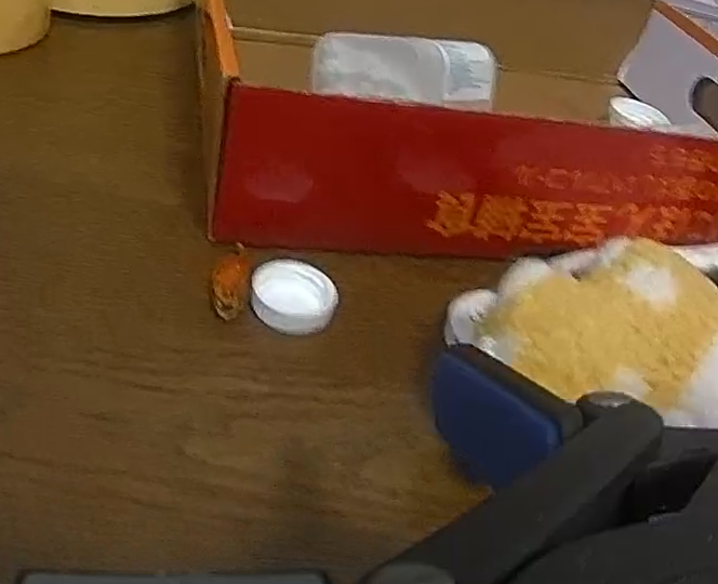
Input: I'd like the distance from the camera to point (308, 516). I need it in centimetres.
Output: about 22.2 cm
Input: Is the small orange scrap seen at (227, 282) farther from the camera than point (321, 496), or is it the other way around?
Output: the small orange scrap seen at (227, 282)
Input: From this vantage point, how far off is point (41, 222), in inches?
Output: about 11.7 in
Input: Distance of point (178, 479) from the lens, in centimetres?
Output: about 22.2 cm
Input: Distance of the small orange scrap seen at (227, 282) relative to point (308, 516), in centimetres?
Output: about 9.5 cm
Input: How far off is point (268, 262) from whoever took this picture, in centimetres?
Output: about 29.6 cm
